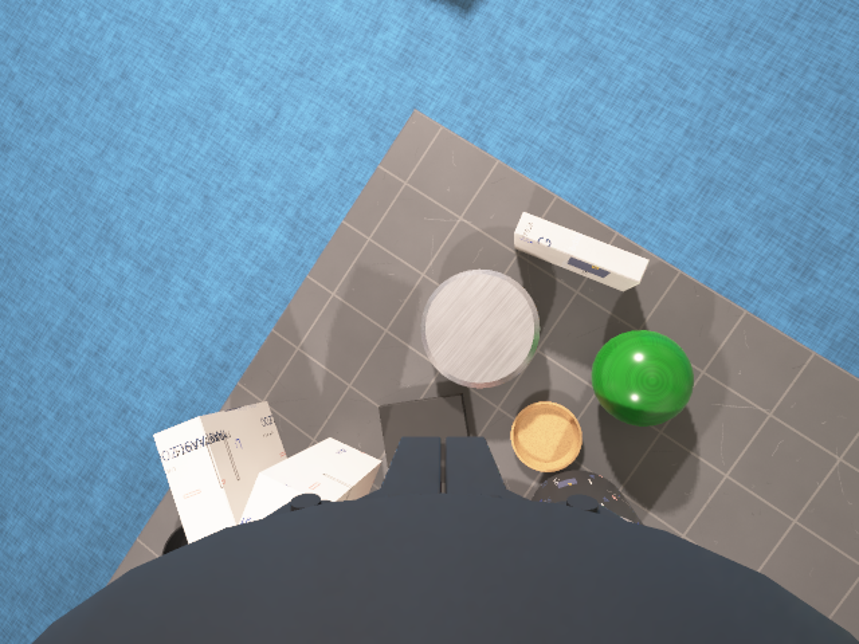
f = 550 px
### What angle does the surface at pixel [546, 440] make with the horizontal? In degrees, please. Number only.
0

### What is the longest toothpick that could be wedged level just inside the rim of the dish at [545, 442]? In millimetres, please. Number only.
48

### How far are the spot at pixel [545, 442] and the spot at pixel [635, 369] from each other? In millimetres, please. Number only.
98

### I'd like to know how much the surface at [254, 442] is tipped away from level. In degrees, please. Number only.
90

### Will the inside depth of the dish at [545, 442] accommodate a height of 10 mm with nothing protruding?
No.

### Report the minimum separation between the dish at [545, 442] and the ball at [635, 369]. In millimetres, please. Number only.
24

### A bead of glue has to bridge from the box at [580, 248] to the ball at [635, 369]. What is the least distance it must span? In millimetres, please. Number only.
30

